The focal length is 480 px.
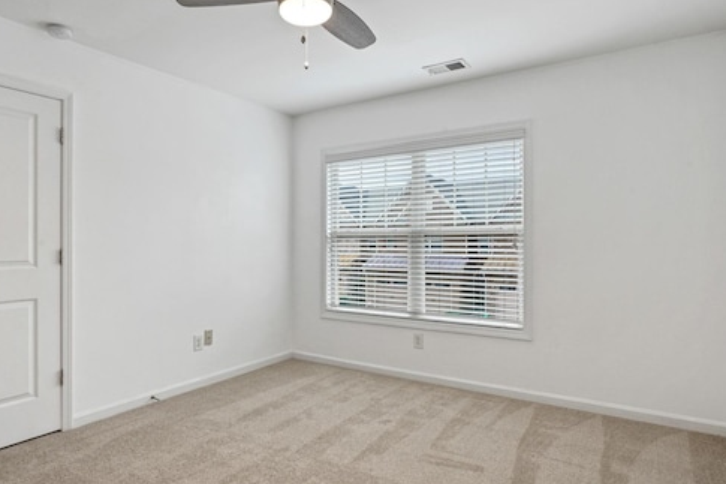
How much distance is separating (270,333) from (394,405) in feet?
5.29

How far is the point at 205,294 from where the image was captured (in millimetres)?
3967

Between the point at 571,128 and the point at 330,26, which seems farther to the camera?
the point at 571,128

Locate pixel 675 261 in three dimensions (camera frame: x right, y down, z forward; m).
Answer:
(1.99, 0.12, 3.18)

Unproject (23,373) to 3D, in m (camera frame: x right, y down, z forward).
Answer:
(-2.04, 0.79, 2.79)

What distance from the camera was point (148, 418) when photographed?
10.5 ft

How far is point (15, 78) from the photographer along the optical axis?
273 centimetres

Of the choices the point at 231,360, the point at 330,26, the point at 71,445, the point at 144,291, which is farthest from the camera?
the point at 231,360

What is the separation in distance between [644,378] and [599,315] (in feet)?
1.54

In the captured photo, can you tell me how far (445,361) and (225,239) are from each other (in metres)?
2.14

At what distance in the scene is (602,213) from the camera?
3404 millimetres

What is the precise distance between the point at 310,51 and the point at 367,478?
2622 mm

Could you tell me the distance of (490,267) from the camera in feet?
12.7

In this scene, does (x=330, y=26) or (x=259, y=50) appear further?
(x=259, y=50)

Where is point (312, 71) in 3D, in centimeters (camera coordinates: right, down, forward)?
(-39, -129, 361)

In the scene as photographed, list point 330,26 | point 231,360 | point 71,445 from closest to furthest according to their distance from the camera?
point 330,26 → point 71,445 → point 231,360

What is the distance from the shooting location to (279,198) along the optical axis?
476 cm

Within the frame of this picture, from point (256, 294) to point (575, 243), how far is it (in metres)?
2.73

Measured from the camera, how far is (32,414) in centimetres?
283

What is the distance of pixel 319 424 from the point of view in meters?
3.13

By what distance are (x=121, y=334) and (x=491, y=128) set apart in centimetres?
315

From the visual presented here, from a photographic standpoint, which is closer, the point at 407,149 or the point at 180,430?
the point at 180,430

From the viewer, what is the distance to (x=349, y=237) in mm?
4616
